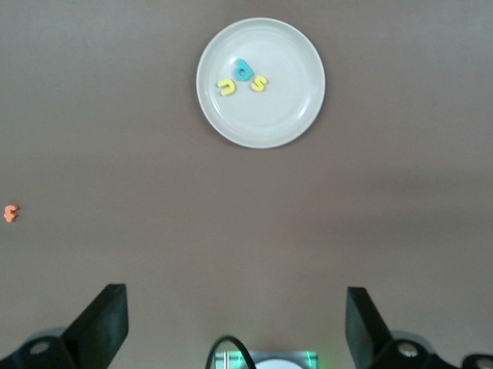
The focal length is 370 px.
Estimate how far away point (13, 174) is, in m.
0.626
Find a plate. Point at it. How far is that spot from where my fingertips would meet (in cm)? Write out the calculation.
Where the fingertips would meet: at (240, 295), depth: about 16.4 cm
Plate: at (260, 71), depth: about 58.9 cm
Ahead = object depth - fingertip depth = 58.9 - 16.4 = 42.5 cm
Right of the fingertips: about 0.5 cm
Down from the fingertips: about -19.8 cm
Distance = sqrt(ahead^2 + right^2 + down^2) = sqrt(42.5^2 + 0.5^2 + (-19.8)^2) = 46.9 cm
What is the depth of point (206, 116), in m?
0.586
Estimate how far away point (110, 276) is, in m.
0.669
